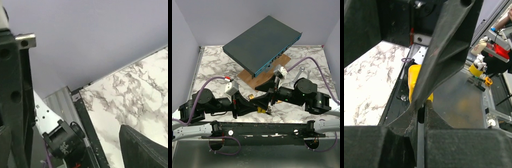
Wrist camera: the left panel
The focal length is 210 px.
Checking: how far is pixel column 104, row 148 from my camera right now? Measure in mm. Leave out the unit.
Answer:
580
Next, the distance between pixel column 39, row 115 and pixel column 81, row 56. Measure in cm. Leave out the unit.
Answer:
31.6
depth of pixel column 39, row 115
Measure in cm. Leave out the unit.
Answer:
50.1
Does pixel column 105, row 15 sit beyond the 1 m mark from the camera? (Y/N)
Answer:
N
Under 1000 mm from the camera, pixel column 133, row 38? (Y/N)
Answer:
Y
